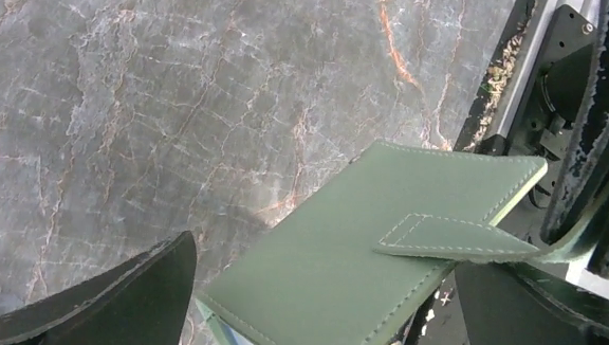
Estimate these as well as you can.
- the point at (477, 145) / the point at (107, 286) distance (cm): 36
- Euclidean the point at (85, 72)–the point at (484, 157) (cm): 26
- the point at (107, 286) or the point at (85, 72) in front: point at (107, 286)
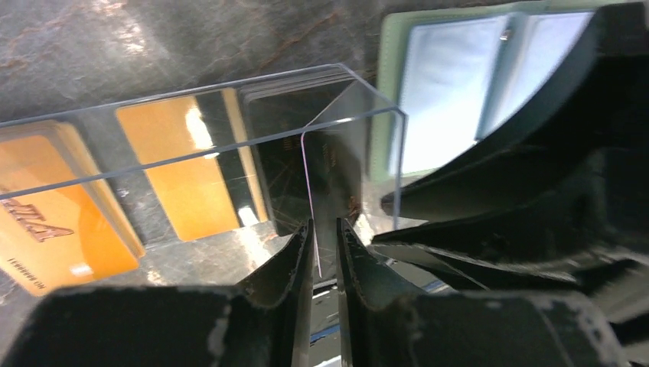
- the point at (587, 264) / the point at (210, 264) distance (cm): 21
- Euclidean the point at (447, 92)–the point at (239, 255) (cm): 17
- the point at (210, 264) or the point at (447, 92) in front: point at (447, 92)
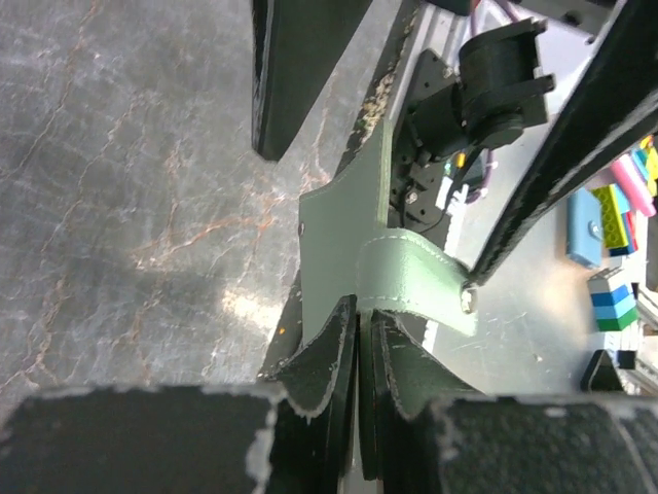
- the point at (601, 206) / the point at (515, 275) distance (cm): 23
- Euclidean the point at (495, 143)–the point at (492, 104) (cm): 4
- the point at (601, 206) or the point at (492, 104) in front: point at (492, 104)
